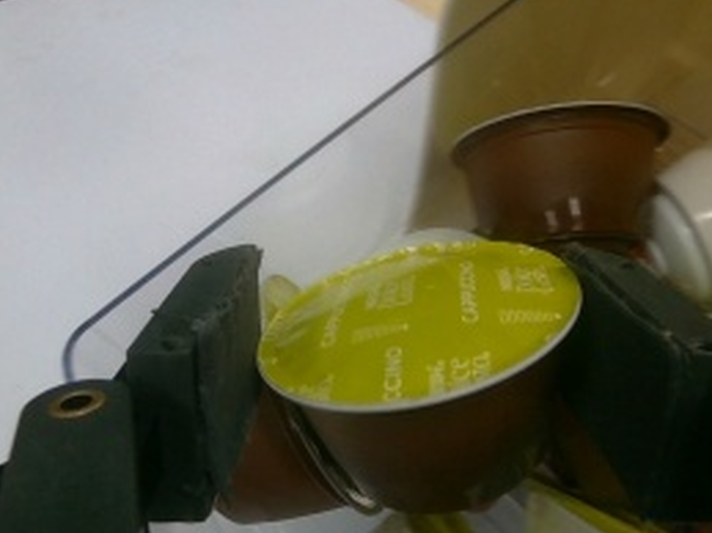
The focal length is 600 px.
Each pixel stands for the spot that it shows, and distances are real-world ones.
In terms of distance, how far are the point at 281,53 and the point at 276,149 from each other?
86 mm

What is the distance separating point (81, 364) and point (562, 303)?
22.1 cm

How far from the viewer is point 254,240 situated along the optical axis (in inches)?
11.52

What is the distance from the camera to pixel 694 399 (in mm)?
67

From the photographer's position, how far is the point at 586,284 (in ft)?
0.28

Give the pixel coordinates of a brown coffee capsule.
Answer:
(421,331)

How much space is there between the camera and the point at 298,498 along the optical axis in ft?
0.38

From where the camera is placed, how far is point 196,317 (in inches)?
3.00

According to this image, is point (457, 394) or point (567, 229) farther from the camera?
point (567, 229)

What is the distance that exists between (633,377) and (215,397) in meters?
0.05

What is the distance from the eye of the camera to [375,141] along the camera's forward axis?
341 mm

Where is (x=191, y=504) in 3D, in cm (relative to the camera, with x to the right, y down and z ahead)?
(-2.0, 2.9, 7.4)

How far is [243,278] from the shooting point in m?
0.09

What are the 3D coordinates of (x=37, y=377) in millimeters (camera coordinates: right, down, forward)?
(-130, 45, 243)

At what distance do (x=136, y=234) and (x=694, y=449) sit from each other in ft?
0.87

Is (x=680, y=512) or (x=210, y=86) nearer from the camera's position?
(x=680, y=512)

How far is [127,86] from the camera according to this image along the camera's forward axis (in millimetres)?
346

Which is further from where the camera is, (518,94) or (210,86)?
(210,86)
